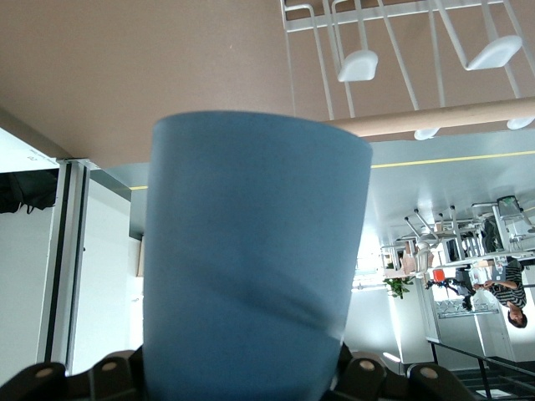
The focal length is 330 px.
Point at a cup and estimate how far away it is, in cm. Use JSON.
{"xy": [252, 267], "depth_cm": 7.8}
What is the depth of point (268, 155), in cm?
7.5
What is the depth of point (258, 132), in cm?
7.5
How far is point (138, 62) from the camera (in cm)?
38.1
